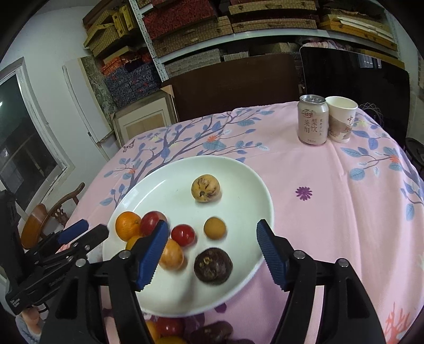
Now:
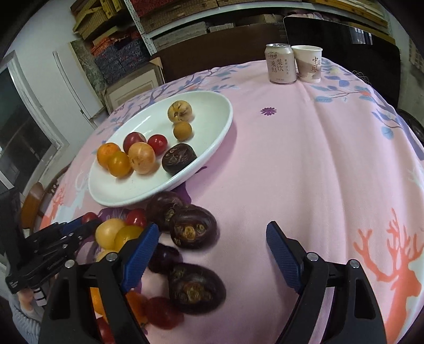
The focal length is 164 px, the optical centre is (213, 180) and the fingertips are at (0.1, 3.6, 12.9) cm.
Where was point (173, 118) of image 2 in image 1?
[198, 197]
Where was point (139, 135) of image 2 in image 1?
[159, 216]
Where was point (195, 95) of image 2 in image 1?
[222, 165]
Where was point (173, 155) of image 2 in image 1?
[208, 268]
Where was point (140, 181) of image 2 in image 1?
[166, 275]
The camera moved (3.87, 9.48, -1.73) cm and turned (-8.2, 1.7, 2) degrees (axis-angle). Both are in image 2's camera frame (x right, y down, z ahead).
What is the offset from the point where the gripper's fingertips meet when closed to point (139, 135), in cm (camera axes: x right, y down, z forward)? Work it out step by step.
Same point in image 1: (159, 216)
Lens distortion: too large to triangulate
Depth by eye ≈ 22.8 cm
Right of the camera ≈ -11.4 cm
Down from the camera ≈ -7.0 cm
From the fingertips = (right, down, depth) - fingertips = (-11.4, -7.0, 22.8) - (0.1, 3.6, 12.9) = (-11.5, -10.6, 9.9) cm
If I closed now, would that point be between the fingertips? no
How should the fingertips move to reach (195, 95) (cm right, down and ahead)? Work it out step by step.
Same point in image 1: (222, 165)
Lens distortion: too large to triangulate
Depth by eye ≈ 28.0 cm
Right of the camera ≈ -3.4 cm
Down from the camera ≈ -16.2 cm
From the fingertips = (right, down, depth) - fingertips = (-3.4, -16.2, 28.0) - (0.1, 3.6, 12.9) = (-3.5, -19.8, 15.1) cm
If I closed now, would that point be between the fingertips? no
